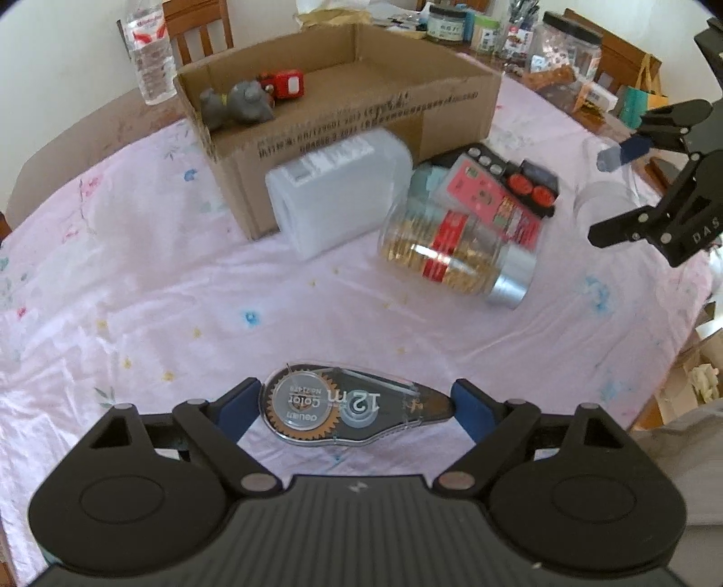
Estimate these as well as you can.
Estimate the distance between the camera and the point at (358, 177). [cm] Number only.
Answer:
18.5
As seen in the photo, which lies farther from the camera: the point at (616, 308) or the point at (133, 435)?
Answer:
point at (616, 308)
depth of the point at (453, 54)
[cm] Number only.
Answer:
25.6
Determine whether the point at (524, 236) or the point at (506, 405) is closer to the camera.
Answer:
point at (506, 405)
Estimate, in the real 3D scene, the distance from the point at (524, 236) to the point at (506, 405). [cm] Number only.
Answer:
15.8
